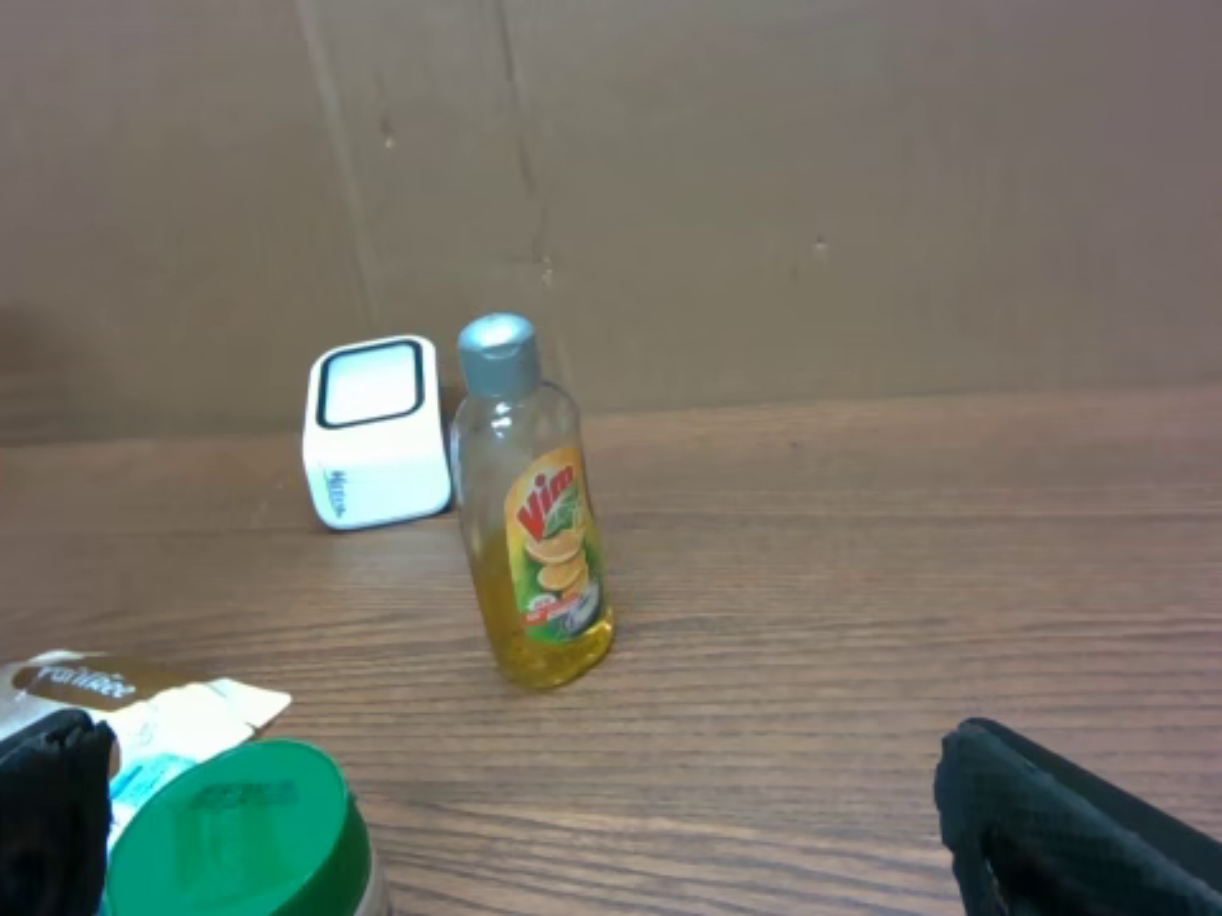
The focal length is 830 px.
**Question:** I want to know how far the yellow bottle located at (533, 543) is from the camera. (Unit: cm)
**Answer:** It's about 34.2 cm away.

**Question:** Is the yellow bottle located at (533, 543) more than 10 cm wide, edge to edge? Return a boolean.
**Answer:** false

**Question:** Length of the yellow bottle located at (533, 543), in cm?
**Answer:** Approximately 16.5 cm.

